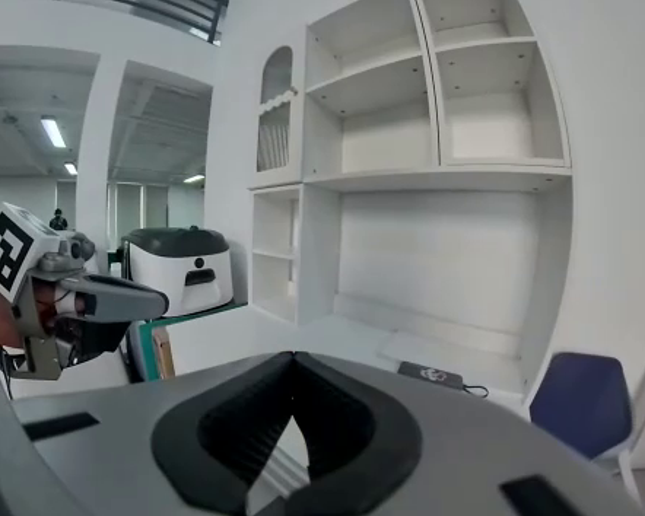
What distance separates the surface at (118, 254) from the camera? Round it. Say it as you would aloud.
one hundred two centimetres
Depth order question: does the surface at (450, 271) come after the surface at (183, 254) going away from the camera? True or false?
false
Depth of the surface at (175, 101) from the viewer? Round it. Say it as you would aloud.
one hundred eighty-five centimetres
